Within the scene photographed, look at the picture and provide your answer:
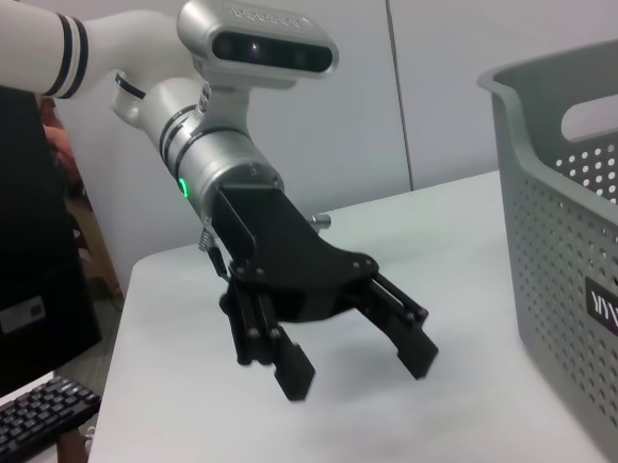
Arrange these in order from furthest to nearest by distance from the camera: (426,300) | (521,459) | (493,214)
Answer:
(493,214) > (426,300) > (521,459)

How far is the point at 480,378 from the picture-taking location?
43.8 cm

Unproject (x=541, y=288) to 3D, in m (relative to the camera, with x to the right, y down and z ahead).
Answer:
(0.141, 0.035, 0.394)

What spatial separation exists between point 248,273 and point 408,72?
0.516 m

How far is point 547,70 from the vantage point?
434mm

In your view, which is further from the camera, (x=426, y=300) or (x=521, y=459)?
(x=426, y=300)

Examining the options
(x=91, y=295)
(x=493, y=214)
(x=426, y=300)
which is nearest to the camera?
(x=426, y=300)

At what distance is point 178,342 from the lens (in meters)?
0.573

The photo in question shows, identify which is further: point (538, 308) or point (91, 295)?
point (91, 295)

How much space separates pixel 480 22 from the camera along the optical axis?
77.1cm

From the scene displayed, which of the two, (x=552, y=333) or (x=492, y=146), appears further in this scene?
(x=492, y=146)

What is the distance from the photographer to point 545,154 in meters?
0.452

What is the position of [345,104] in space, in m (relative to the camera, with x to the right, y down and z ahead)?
(0.045, -0.155, 0.788)

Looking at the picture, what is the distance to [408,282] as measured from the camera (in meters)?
0.582

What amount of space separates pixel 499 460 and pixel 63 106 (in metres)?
0.613

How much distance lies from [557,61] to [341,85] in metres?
0.372

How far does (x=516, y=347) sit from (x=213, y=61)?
28.5 centimetres

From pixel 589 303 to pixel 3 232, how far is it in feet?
1.980

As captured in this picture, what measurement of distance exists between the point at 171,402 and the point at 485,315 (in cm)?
25.1

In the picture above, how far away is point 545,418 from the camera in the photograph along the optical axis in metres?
0.391

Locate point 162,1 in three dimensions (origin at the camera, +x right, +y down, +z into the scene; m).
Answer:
(-0.163, -0.256, 0.722)

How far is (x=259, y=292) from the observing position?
0.337m

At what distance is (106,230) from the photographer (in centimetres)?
81.6
